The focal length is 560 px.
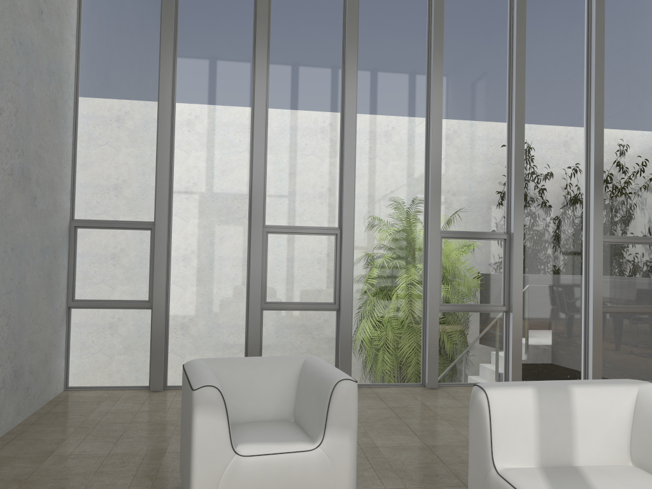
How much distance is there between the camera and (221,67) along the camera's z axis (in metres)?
5.66

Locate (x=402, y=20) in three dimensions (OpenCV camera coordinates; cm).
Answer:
(81, -236, 595)

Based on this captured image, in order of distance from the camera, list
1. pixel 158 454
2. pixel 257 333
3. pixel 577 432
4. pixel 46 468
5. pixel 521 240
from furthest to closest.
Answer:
pixel 521 240 → pixel 257 333 → pixel 158 454 → pixel 46 468 → pixel 577 432

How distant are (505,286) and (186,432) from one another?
4.17 metres

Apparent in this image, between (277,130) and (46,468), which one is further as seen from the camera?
(277,130)

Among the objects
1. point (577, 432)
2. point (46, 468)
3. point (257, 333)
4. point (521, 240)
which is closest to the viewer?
point (577, 432)

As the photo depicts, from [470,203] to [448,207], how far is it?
9.6 inches

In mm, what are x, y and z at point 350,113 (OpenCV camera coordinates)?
(249, -1334, 5728)

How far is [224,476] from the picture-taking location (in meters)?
2.60

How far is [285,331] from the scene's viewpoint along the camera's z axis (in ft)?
18.7

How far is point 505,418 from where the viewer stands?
2599mm

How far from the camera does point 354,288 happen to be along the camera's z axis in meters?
5.81

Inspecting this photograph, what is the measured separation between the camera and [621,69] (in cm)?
630

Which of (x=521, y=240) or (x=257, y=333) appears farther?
(x=521, y=240)

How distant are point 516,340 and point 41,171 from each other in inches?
189

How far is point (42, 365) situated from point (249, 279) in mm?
1958

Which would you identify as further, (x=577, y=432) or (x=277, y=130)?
(x=277, y=130)

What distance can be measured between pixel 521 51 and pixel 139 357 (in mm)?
5033

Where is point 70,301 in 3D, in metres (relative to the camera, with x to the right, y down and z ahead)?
(-2.43, 0.54, 5.37)

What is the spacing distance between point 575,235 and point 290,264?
314 cm

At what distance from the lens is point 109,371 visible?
17.9 ft

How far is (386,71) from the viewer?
19.4 ft

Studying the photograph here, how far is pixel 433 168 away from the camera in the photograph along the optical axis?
5.84m
